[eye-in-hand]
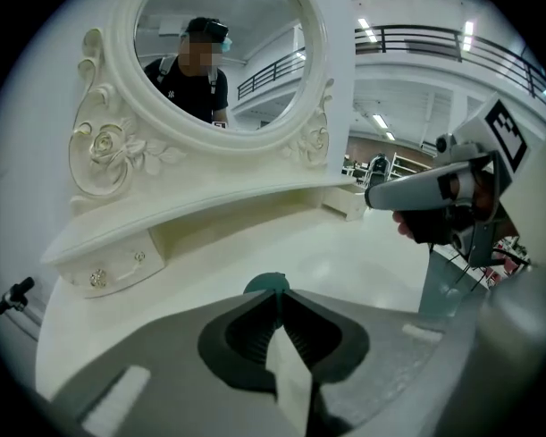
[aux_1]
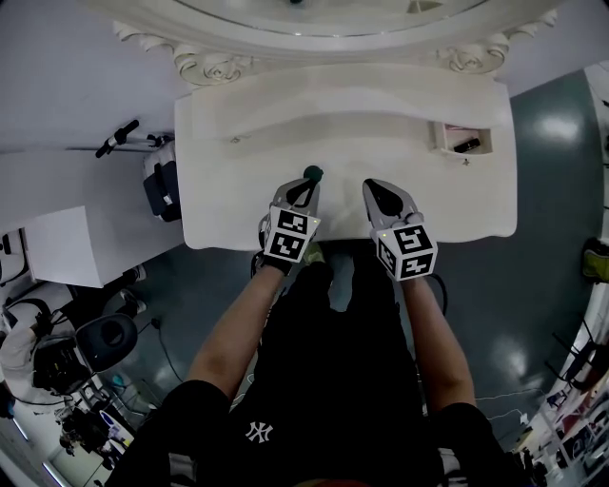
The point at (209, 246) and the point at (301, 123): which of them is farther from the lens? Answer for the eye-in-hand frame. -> point at (301, 123)
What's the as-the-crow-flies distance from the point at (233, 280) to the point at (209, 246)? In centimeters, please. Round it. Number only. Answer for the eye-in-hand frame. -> 9
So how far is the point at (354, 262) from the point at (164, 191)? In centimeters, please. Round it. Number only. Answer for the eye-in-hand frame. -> 36
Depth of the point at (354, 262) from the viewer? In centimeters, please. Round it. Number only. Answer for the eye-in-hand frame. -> 20
